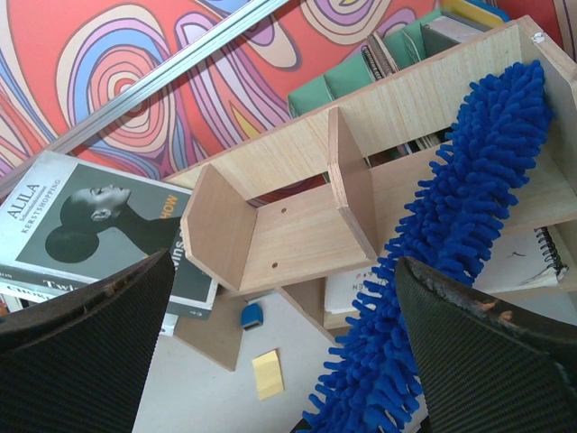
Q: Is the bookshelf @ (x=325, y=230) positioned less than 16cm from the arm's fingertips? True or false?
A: False
